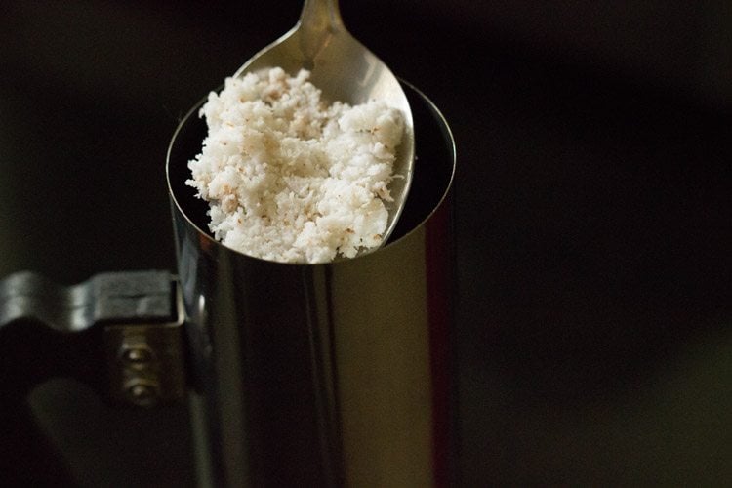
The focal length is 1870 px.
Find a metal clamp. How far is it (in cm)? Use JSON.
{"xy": [146, 360], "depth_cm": 41.2}
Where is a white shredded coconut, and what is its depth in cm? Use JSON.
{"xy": [294, 169], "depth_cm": 38.6}
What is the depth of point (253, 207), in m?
0.38
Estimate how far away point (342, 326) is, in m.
0.37
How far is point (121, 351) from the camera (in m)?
0.41
